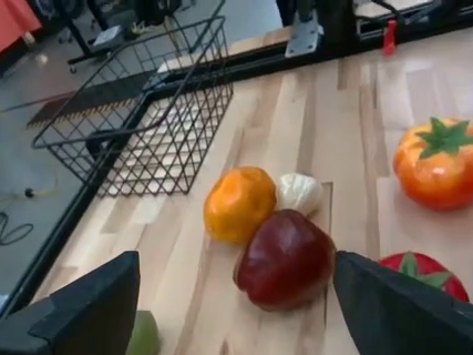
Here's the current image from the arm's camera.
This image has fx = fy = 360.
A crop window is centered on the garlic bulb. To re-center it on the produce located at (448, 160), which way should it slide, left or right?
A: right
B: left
A

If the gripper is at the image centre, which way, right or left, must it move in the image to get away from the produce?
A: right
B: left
B

